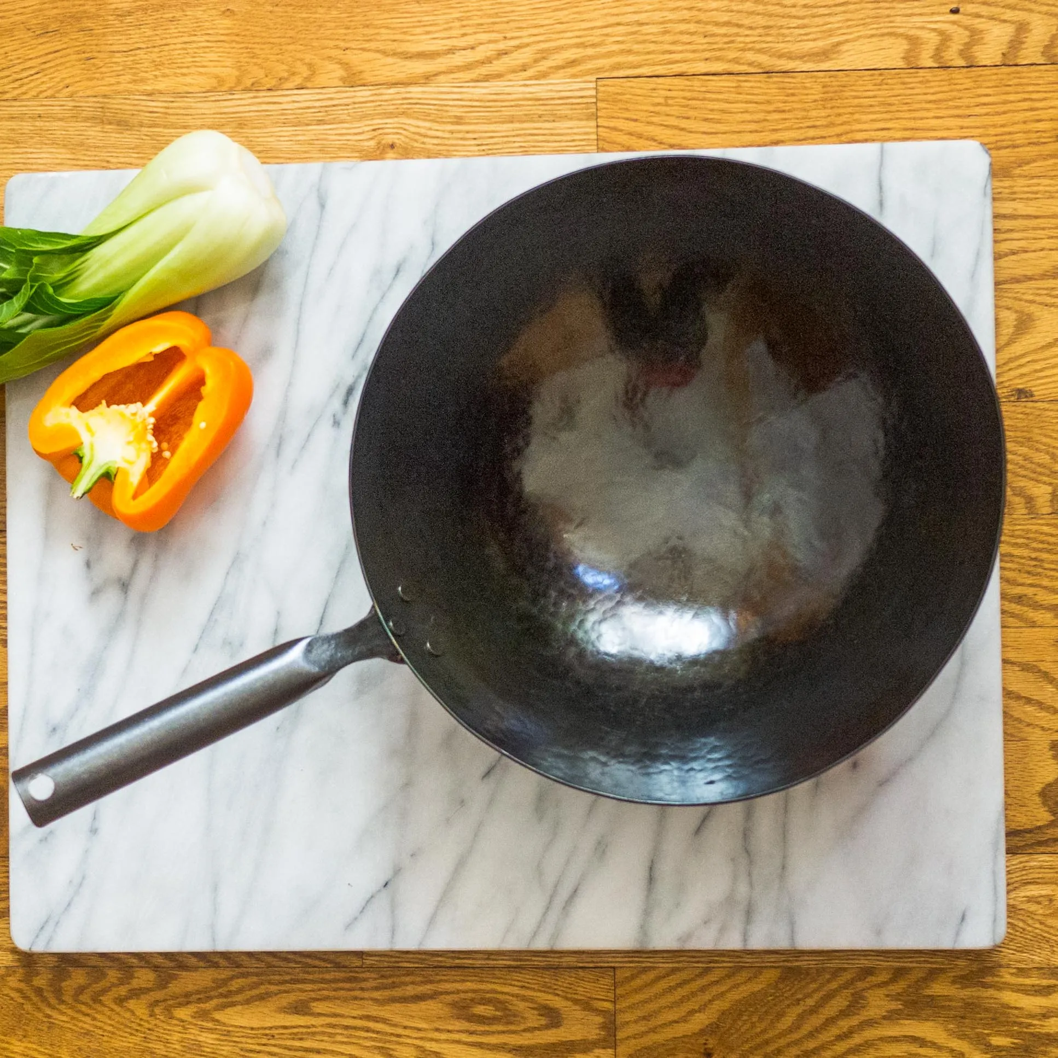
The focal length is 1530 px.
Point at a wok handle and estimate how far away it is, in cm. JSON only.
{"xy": [192, 721], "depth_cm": 67.7}
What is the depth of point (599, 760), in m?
0.74
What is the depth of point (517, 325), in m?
0.77
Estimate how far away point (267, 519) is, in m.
0.80
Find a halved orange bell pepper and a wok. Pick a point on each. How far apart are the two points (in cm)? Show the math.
Halved orange bell pepper: at (142, 416), depth ≈ 77.0 cm
Wok: at (650, 497), depth ≈ 78.9 cm
Difference across the image ≈ 26.1 cm
Depth difference = 78.9 - 77.0 = 1.9 cm
Straight-line distance = √(difference across the image² + depth difference²) = √(26.1² + 1.9²) = 26.2 cm
